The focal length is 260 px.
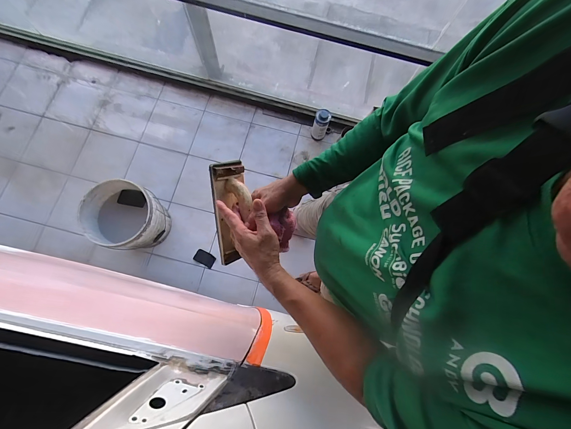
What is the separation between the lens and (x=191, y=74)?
64.73 inches

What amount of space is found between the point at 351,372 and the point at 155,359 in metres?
0.36

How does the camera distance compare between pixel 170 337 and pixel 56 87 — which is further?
pixel 56 87

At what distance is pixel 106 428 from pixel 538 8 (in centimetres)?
62.2

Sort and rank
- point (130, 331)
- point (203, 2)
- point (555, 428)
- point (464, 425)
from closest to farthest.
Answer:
point (555, 428), point (464, 425), point (130, 331), point (203, 2)

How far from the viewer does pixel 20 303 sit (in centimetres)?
51.6

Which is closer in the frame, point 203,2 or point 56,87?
point 203,2

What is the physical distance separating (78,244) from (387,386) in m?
1.71

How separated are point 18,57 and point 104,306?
2.26 meters

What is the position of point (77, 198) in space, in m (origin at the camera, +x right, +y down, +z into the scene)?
(-1.209, -0.092, 1.522)

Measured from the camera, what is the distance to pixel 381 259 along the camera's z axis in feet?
0.99

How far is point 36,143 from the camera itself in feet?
5.11

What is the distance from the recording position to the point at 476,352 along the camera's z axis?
7.69 inches

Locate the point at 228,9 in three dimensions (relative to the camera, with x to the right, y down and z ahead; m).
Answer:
(-0.236, -0.848, 1.089)

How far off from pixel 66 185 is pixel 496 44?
1969 mm

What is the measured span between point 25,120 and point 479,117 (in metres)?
2.34

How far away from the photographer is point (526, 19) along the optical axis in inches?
8.11

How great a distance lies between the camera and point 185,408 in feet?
1.35

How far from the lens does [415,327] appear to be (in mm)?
236

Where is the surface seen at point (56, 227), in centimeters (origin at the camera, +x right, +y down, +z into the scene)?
(-130.0, 7.2, 149.0)

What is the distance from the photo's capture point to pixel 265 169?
160.7 cm

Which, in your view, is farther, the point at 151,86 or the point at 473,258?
the point at 151,86

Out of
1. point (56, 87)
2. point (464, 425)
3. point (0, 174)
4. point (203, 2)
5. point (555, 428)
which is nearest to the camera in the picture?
point (555, 428)
